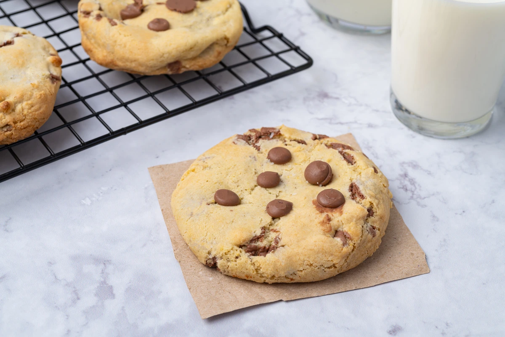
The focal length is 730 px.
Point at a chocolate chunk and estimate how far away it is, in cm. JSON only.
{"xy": [258, 136], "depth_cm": 35.6}
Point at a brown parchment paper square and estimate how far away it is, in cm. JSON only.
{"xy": [254, 293], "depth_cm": 31.1}
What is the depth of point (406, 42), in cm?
35.9
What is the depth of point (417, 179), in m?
0.37
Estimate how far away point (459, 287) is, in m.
0.32
